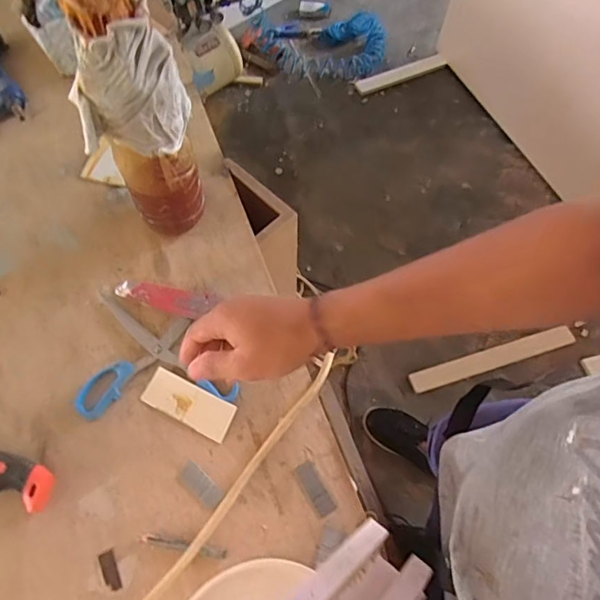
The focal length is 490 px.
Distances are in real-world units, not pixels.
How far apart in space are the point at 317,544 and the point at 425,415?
0.951 metres

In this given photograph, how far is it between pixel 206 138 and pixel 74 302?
11.56 inches

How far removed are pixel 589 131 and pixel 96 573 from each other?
5.799ft

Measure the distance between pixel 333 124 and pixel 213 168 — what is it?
1257mm

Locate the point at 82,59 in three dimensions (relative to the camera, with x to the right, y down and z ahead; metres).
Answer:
(-0.181, -0.200, 0.373)

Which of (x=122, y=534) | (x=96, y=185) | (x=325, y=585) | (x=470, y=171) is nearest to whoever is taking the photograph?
(x=325, y=585)

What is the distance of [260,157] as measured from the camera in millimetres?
1745

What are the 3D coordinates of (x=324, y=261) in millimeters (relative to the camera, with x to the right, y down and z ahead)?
(69, -132, 1542)

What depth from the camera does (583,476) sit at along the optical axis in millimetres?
307

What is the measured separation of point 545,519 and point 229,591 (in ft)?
0.797

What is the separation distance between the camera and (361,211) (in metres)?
1.634

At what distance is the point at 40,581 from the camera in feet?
1.546

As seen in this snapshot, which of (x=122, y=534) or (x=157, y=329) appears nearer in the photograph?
(x=122, y=534)

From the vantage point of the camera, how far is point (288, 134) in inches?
70.09

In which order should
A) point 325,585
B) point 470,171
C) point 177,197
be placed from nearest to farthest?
point 325,585 < point 177,197 < point 470,171

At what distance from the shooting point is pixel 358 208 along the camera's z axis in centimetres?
163.9

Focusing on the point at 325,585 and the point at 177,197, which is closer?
the point at 325,585

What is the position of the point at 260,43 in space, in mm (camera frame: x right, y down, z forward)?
(-167, -1051, 1876)

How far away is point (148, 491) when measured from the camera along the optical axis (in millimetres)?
498

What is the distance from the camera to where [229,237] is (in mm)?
615

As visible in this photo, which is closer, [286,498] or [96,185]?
[286,498]

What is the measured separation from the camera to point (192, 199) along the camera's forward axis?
0.572m

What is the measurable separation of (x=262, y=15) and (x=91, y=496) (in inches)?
71.58
